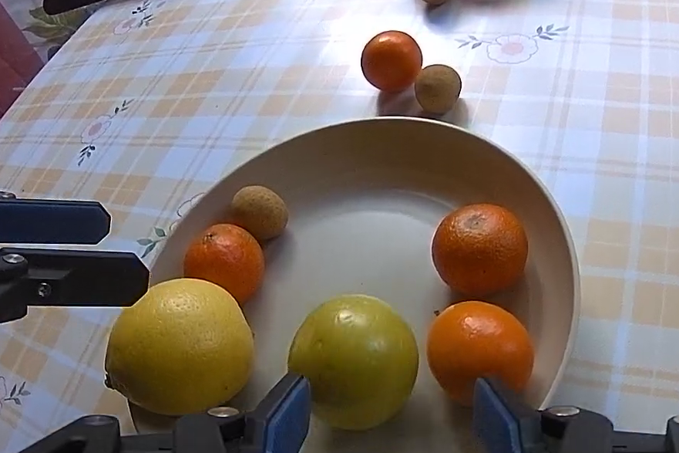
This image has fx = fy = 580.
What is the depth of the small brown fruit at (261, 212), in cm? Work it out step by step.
Actual span ≈ 2.9 cm
Opposite edges: (235, 194), (283, 228)
Span in pixels = sqrt((283 - 235)^2 + (228 - 194)^2) = 59 px
Distance from the camera = focal length * actual span / span in pixels = 580 * 2.9 / 59 = 28.5 cm
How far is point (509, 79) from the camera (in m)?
0.312
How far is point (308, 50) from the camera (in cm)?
38.5
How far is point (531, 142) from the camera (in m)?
0.280
